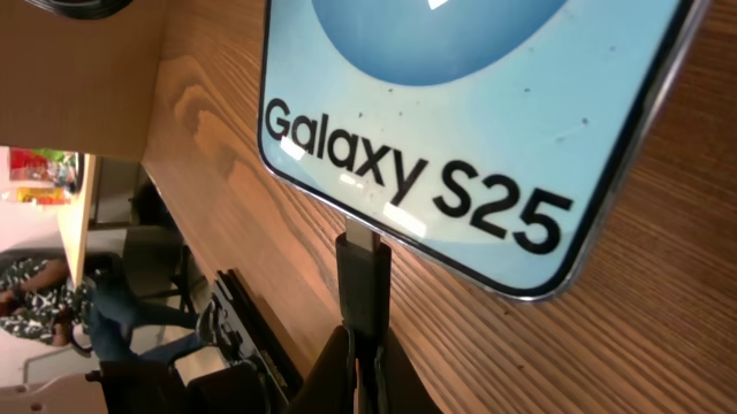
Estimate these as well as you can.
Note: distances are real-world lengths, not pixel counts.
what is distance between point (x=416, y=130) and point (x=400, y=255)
About 21.3 cm.

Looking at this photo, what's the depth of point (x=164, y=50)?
About 61.6 cm.

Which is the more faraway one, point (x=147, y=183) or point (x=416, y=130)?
Point (x=147, y=183).

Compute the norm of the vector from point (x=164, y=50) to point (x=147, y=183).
About 181.9 cm.

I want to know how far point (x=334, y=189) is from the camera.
About 7.5 cm.

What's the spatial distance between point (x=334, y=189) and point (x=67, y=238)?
About 252.5 cm.

